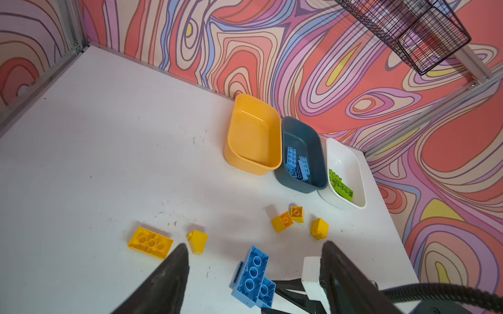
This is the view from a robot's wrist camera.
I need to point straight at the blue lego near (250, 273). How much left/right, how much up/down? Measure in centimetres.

left 0.2 and down 16.8

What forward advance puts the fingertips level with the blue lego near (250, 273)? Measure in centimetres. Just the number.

9.3

